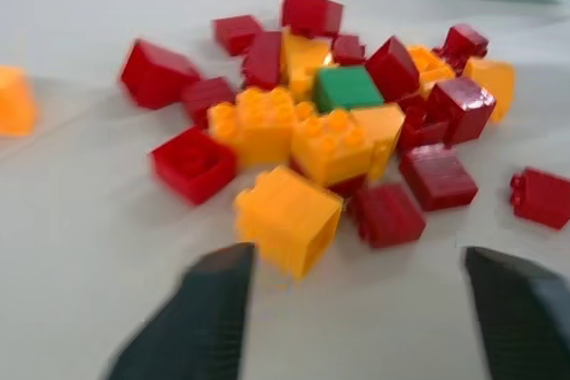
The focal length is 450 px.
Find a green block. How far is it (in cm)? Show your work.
Location: (342, 86)
Edge pixels: (316, 91), (374, 84)
Apparent span = sqrt((374 - 316)**2 + (91 - 84)**2) = 58 px
Real span ~ 3.4 cm
Depth = focal length * real span / apparent span = 450 * 3.4 / 58 = 26.4 cm
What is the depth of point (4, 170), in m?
0.230
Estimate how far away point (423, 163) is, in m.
0.243
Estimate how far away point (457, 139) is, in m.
0.270
